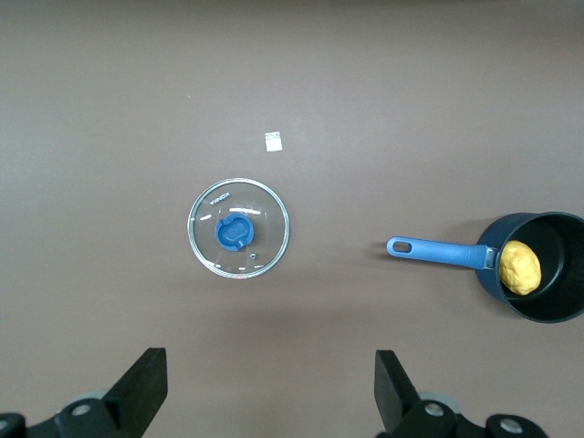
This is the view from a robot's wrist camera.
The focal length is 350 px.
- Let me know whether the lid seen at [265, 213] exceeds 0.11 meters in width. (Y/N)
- Y
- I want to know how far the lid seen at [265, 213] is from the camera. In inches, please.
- approximately 23.7 inches
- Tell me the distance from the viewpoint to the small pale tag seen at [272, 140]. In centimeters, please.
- approximately 59.0 centimeters
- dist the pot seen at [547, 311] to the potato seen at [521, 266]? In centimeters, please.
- approximately 8.8 centimeters
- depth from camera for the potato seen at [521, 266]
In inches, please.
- approximately 21.7 inches
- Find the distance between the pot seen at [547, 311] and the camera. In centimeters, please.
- approximately 56.0 centimeters
